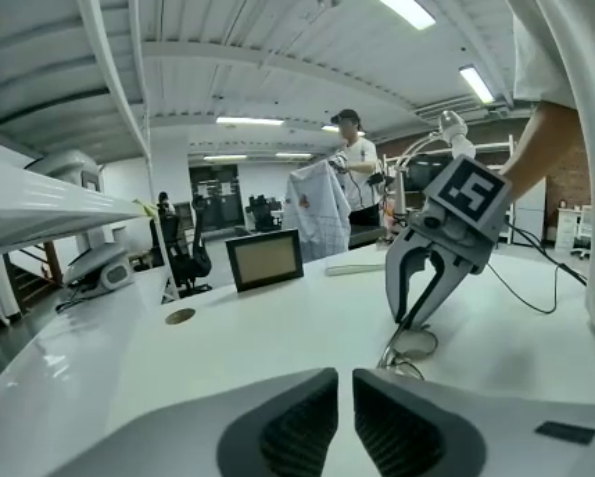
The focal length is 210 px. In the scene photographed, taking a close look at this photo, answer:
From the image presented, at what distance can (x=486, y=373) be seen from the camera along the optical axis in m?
0.123

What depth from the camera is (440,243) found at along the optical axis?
198 mm

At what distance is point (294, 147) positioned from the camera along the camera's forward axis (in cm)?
526.9

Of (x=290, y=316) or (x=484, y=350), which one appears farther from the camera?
(x=290, y=316)

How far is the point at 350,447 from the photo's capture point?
10.4 centimetres

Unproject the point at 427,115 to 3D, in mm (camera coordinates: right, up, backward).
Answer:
(2674, 2775, -3698)

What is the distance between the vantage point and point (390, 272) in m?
0.223

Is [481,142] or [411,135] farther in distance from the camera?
[411,135]

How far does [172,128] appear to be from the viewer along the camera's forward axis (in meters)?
3.952

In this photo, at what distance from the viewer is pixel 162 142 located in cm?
429.5

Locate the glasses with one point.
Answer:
[405,344]

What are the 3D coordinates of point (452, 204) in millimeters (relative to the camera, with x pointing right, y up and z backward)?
(156, 39, -178)

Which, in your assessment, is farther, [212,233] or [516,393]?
[212,233]

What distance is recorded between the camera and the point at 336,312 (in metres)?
0.302

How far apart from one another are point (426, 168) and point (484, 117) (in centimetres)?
179.1

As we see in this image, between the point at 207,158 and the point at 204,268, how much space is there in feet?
13.098

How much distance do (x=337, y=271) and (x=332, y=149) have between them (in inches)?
213.01

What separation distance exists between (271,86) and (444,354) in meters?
3.957
